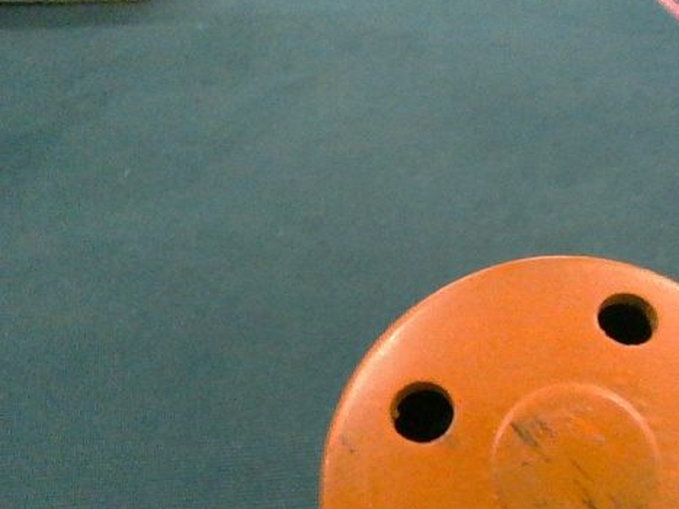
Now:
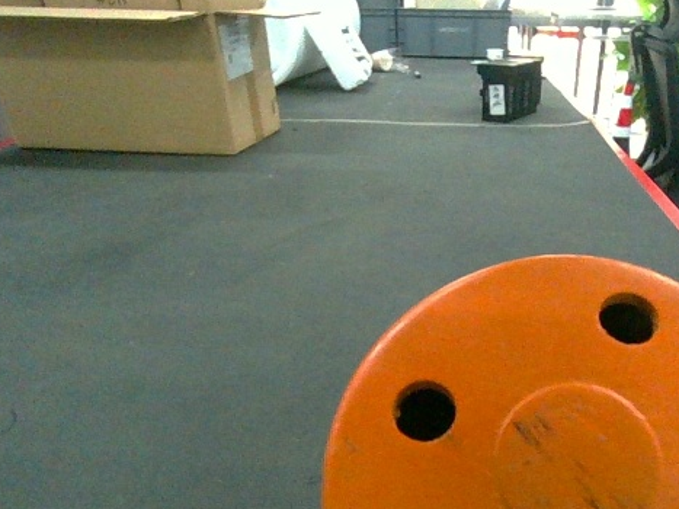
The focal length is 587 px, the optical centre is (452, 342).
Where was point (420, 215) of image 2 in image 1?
[406, 67]
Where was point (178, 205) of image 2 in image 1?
[87, 75]
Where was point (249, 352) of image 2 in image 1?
[230, 281]
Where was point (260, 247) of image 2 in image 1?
[211, 127]
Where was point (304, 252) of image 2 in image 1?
[269, 129]
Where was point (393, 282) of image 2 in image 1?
[395, 163]
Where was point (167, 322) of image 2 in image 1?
[109, 246]
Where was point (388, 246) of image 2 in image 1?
[376, 112]
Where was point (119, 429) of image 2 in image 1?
[76, 418]
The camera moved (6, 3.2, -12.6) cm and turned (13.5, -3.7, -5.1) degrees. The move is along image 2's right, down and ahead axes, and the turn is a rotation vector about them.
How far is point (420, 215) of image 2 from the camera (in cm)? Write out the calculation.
Match in image 1: (406, 67)
Lens distortion: small
With the camera's turn undone = (406, 67) rotated by (-13.5, 3.7, 5.1) degrees = (463, 221)
Shift in x = 463 - 420 = 43 px
Pixels from centre = 463 - 452 = 11 px
Depth = (focal length * move right - pixels from centre * move ahead) / shift = (587 * 6 - 11 * (-12.6)) / 43 = (3522 - (-138.6)) / 43 = 3660.6 / 43 = 85.1 cm
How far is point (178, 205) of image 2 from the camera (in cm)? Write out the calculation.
Match in image 1: (87, 75)
Lens distortion: small
With the camera's turn undone = (87, 75) rotated by (-13.5, 3.7, 5.1) degrees = (179, 209)
Shift in y = 209 - 205 = 4 px, too small to triangulate
Estimated depth: about 88.6 cm
